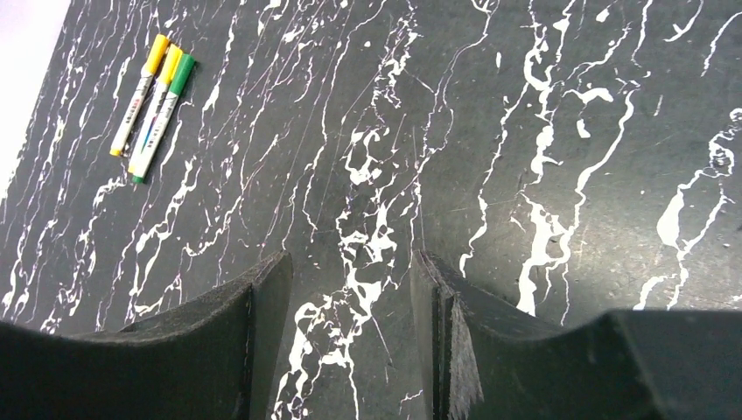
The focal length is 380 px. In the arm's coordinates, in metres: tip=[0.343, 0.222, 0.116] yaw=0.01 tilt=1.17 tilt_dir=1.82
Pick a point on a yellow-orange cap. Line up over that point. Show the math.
Yellow-orange cap: pixel (161, 41)
Going straight down, the gripper lands at: (434, 273)
Gap right in the picture ≈ -0.284 m
Gap up in the picture ≈ 0.259 m
Picture right, in the arm's axes = (cos(yaw), sin(yaw)) = (cos(0.01), sin(0.01)) = (1.000, 0.010)
Picture up, in the arm's axes = (-sin(yaw), cos(yaw)) = (-0.010, 1.000)
Move = gap right × picture right + gap up × picture up = -0.284 × (1.000, 0.010) + 0.259 × (-0.010, 1.000) = (-0.287, 0.256) m
New position = tip + move = (0.343, 0.222) + (-0.287, 0.256) = (0.056, 0.478) m
Distance to move = √((-0.287)² + 0.256²) = 0.385 m
Already lined up (within 0.02 m)? 0.385 ≥ 0.02, so no
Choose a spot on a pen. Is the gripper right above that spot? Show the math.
Pen: pixel (150, 66)
Going straight down, the gripper lands at: (434, 273)
Gap right in the picture ≈ -0.300 m
Gap up in the picture ≈ 0.234 m
Picture right, in the arm's axes = (cos(yaw), sin(yaw)) = (cos(0.01), sin(0.01)) = (1.000, 0.010)
Picture up, in the arm's axes = (-sin(yaw), cos(yaw)) = (-0.010, 1.000)
Move = gap right × picture right + gap up × picture up = -0.300 × (1.000, 0.010) + 0.234 × (-0.010, 1.000) = (-0.302, 0.231) m
New position = tip + move = (0.343, 0.222) + (-0.302, 0.231) = (0.041, 0.453) m
Distance to move = √((-0.302)² + 0.231²) = 0.380 m
Lined up (within 0.02 m)? 0.380 ≥ 0.02, so no
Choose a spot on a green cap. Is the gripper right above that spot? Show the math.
Green cap: pixel (186, 61)
Going straight down, the gripper lands at: (434, 273)
Gap right in the picture ≈ -0.237 m
Gap up in the picture ≈ 0.217 m
Picture right, in the arm's axes = (cos(yaw), sin(yaw)) = (cos(0.01), sin(0.01)) = (1.000, 0.010)
Picture up, in the arm's axes = (-sin(yaw), cos(yaw)) = (-0.010, 1.000)
Move = gap right × picture right + gap up × picture up = -0.237 × (1.000, 0.010) + 0.217 × (-0.010, 1.000) = (-0.239, 0.215) m
New position = tip + move = (0.343, 0.222) + (-0.239, 0.215) = (0.104, 0.437) m
Distance to move = √((-0.239)² + 0.215²) = 0.321 m
Lined up (within 0.02 m)? 0.321 ≥ 0.02, so no
